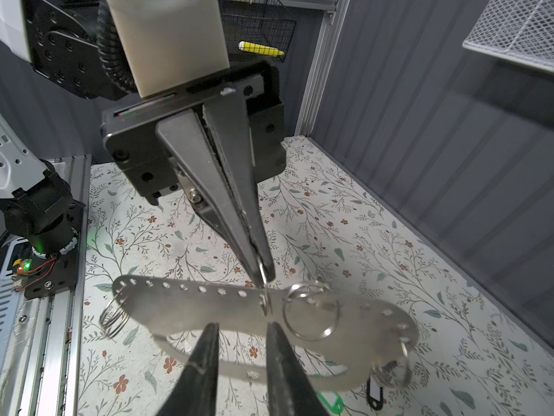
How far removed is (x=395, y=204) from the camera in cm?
69.9

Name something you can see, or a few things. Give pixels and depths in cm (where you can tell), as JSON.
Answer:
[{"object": "black tag", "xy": [375, 394], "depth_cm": 36.2}, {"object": "long perforated metal strip", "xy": [182, 304]}, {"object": "small ring", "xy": [265, 300]}]

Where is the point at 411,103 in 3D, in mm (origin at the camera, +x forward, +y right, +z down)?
(607, 317, -237)

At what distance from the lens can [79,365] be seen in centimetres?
29.4

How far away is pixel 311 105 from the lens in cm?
86.0

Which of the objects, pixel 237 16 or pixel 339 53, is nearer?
pixel 237 16

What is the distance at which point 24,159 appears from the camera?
11.37 inches

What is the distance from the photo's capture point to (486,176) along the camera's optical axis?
20.71 inches

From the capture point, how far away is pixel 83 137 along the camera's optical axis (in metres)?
0.578

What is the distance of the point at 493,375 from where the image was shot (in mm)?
423

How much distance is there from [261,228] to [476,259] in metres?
0.646

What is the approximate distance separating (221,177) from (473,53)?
62.0cm

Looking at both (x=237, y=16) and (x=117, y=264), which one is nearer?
(x=117, y=264)

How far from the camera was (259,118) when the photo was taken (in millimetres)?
144

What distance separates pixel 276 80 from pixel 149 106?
72mm

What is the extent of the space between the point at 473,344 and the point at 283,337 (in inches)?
20.37

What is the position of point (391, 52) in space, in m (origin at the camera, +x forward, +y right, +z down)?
(0.620, 0.279, -0.364)

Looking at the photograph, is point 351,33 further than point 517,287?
Yes
